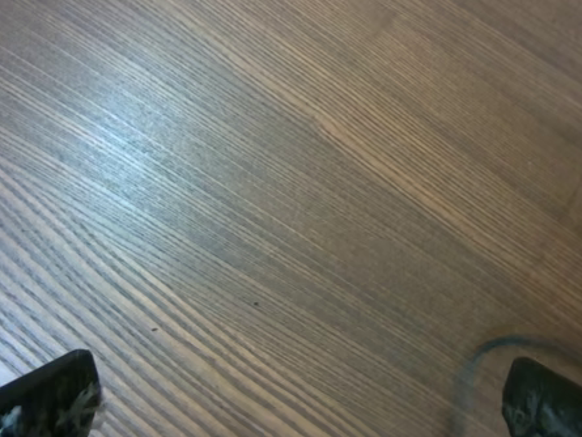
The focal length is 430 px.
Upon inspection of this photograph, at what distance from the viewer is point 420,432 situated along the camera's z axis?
22.8 cm

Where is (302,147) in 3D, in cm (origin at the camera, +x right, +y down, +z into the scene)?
(0.7, -4.2, 25.2)

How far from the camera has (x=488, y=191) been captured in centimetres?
26.1

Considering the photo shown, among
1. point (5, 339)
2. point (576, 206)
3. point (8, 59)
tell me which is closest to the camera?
point (5, 339)

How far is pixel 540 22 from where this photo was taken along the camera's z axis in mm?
291

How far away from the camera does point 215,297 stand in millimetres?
230

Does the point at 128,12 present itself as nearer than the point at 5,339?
No

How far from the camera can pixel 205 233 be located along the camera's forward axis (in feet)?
0.774

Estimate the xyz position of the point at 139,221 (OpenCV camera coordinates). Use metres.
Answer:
(-0.082, 0.002, 0.233)

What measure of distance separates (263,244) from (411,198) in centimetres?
9.3

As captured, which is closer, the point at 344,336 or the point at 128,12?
the point at 344,336

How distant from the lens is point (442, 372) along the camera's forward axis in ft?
0.773

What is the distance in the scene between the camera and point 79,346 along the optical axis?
0.218 metres

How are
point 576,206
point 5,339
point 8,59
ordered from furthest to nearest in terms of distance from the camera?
point 576,206
point 8,59
point 5,339

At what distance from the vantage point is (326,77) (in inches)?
10.35

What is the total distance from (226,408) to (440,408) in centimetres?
11.8

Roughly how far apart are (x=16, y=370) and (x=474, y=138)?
289mm

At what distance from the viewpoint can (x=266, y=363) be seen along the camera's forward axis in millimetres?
226

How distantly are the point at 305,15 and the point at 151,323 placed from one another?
0.678ft

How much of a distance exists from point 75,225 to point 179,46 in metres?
0.120

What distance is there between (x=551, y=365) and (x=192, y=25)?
29.6cm

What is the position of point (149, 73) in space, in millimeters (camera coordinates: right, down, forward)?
(-82, -84, 250)
